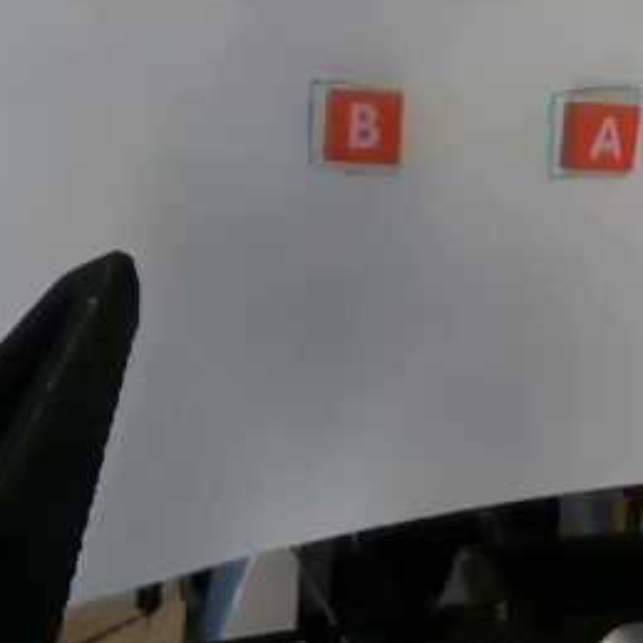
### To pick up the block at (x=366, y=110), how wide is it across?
Roughly 3.1 cm.

